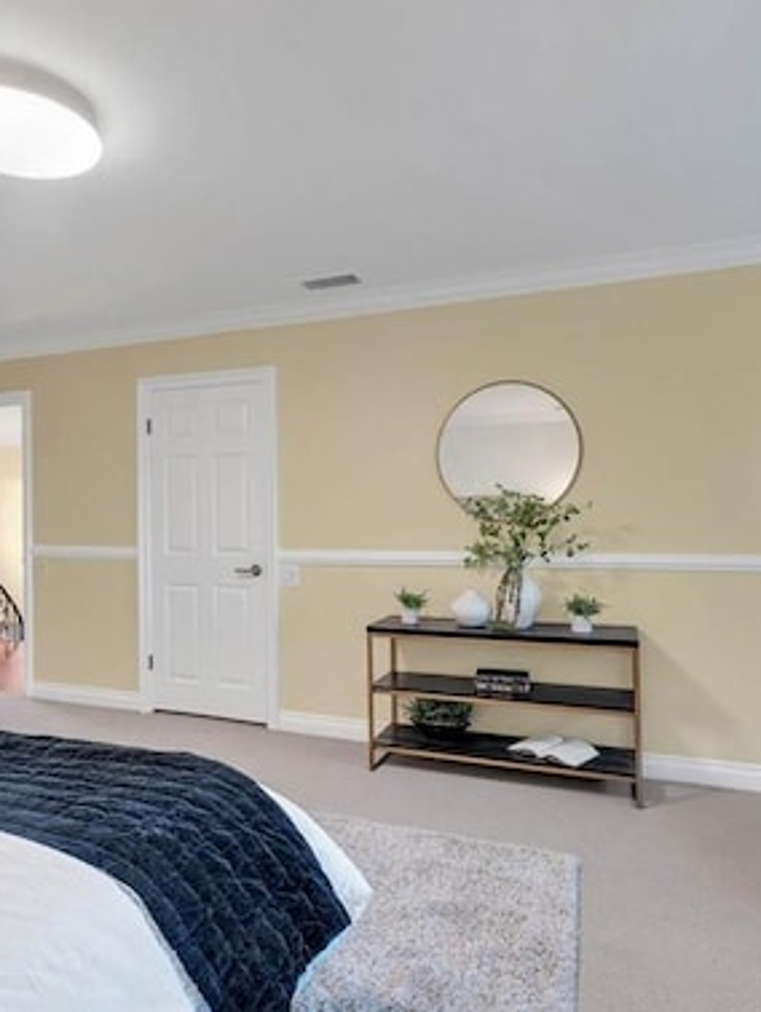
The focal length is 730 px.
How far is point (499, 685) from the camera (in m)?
3.399
